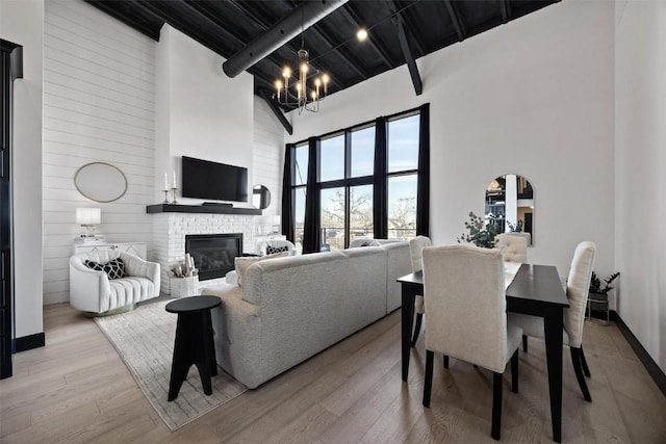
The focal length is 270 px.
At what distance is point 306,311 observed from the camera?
217 cm

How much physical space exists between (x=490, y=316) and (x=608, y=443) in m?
0.85

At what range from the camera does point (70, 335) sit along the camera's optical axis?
2.77 meters

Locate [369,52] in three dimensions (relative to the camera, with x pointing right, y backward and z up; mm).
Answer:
(736, -5391, 3381)

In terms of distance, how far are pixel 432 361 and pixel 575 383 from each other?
3.85ft

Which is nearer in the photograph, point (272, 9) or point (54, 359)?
point (54, 359)

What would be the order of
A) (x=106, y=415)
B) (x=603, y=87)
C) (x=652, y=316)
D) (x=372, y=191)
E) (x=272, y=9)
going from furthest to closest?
(x=372, y=191) > (x=272, y=9) > (x=603, y=87) > (x=652, y=316) > (x=106, y=415)

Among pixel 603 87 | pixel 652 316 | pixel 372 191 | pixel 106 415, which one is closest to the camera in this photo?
pixel 106 415

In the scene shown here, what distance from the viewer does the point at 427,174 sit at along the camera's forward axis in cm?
502

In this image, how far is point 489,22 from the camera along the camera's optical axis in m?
4.40

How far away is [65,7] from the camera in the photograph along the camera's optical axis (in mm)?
4059

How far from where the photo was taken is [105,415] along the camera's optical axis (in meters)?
1.62

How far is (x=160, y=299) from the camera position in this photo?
4023 millimetres

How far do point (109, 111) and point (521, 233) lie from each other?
6.77 metres

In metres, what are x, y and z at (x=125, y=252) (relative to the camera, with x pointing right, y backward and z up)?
(-3.14, -4.09, -0.46)

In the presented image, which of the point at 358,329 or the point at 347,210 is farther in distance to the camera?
the point at 347,210

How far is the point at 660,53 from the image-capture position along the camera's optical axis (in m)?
2.10

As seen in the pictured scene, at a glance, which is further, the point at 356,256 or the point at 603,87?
the point at 603,87

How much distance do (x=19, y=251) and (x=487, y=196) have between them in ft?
18.6

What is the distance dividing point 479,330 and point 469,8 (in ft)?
16.5

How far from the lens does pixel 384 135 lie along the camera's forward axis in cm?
566

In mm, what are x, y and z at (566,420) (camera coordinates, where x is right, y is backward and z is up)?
(1365, -1580, -1161)

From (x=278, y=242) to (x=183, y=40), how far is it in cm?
434
